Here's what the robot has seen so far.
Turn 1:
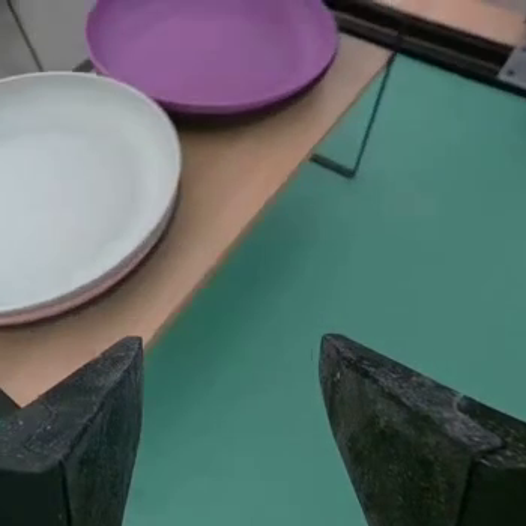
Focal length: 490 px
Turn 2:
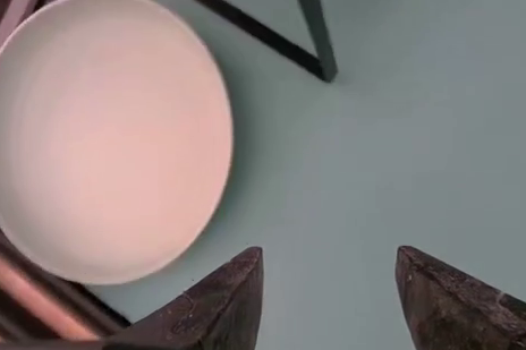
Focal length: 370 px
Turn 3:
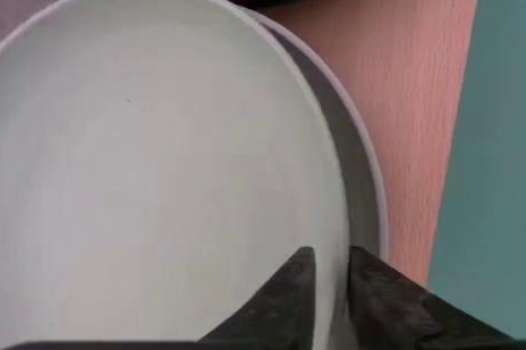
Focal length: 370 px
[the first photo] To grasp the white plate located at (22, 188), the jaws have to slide left.
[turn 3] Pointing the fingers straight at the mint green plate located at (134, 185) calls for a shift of 9 centimetres left and 0 centimetres up.
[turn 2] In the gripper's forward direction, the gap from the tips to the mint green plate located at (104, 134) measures 17 centimetres.
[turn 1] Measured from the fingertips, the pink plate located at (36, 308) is 16 centimetres away.
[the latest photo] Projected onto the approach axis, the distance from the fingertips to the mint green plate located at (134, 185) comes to 7 centimetres.
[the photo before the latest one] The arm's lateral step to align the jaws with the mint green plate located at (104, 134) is 16 centimetres left.
